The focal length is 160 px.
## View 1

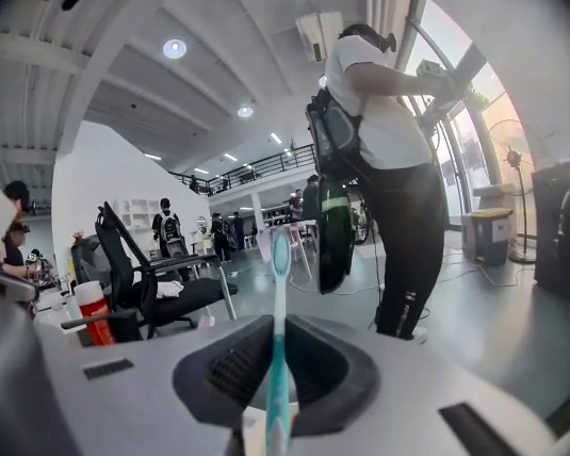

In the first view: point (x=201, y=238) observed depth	14.1 feet
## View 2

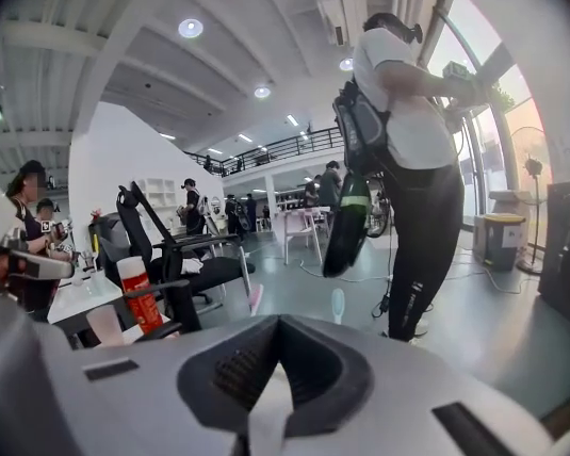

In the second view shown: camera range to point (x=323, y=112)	17.0 feet
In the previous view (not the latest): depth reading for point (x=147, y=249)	9.0 feet
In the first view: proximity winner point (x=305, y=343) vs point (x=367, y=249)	point (x=305, y=343)
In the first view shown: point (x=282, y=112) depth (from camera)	17.5 feet
